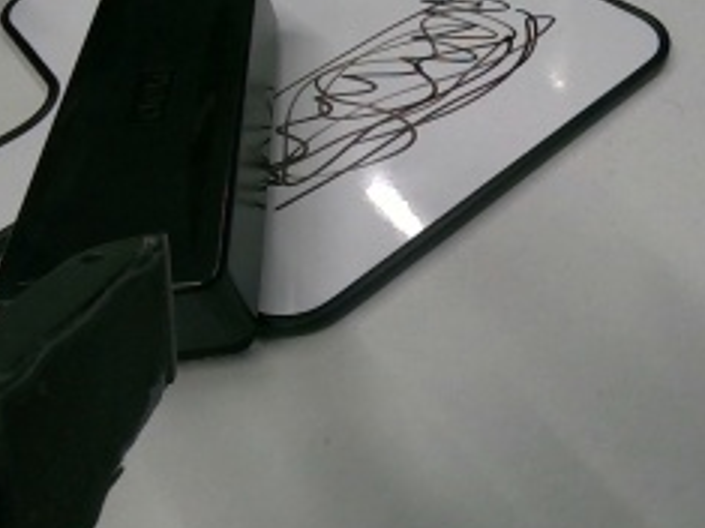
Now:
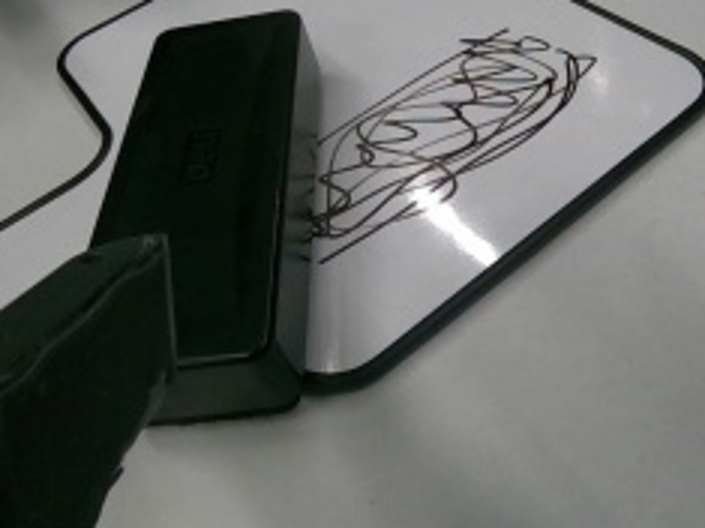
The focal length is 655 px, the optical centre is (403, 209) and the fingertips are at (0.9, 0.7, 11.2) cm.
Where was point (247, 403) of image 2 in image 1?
[199, 342]
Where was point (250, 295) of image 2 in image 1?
[201, 229]
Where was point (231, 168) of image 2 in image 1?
[183, 109]
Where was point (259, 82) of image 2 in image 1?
[215, 25]
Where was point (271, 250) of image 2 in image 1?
[224, 192]
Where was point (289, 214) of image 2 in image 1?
[243, 162]
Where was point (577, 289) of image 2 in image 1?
[535, 235]
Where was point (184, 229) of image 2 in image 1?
[132, 166]
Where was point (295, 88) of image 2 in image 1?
[252, 34]
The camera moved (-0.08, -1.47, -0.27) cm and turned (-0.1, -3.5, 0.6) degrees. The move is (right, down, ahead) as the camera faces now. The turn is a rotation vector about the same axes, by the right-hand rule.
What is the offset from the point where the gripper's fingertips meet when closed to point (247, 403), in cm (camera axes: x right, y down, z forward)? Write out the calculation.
Match in image 1: (199, 342)
Lens distortion: small
Without the rotation = (199, 342) rotated by (0.1, 3.5, -0.6) degrees = (244, 340)
Disparity in y = 340 - 403 = -63 px
Pixels from centre = 340 - 209 = 131 px
Depth = (focal length · move down - pixels from centre · move ahead) / disparity = (655 · (-1.47) - 131 · (-0.27)) / (-63) = (-962.85 - (-35.37)) / (-63) = -927.48 / (-63) = 14.7 cm
Right of the camera = (x - centre x) · depth / focal length = (247 - 403) · 14.7 / 655 = -3.5 cm
Down from the camera = (y - centre y) · depth / focal length = (403 - 209) · 14.7 / 655 = 4.4 cm
From the fingertips = (right, down, depth) - fingertips = (-3.5, 4.4, 14.7) - (0.9, 0.7, 11.2) = (-4.4, 3.7, 3.5) cm
Would the fingertips close on that exact spot? no
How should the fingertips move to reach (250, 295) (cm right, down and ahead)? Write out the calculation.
Match in image 1: (201, 229)
Lens distortion: small
Without the rotation = (201, 229) rotated by (0.1, 3.5, -0.6) degrees = (244, 229)
Disparity in y = 229 - 295 = -66 px
Pixels from centre = 229 - 209 = 20 px
Depth = (focal length · move down - pixels from centre · move ahead) / disparity = (655 · (-1.47) - 20 · (-0.27)) / (-66) = (-962.85 - (-5.4)) / (-66) = -957.45 / (-66) = 14.5 cm
Right of the camera = (x - centre x) · depth / focal length = (250 - 403) · 14.5 / 655 = -3.4 cm
Down from the camera = (y - centre y) · depth / focal length = (295 - 209) · 14.5 / 655 = 1.9 cm
From the fingertips = (right, down, depth) - fingertips = (-3.4, 1.9, 14.5) - (0.9, 0.7, 11.2) = (-4.3, 1.2, 3.3) cm
Would the fingertips close on that exact spot? no
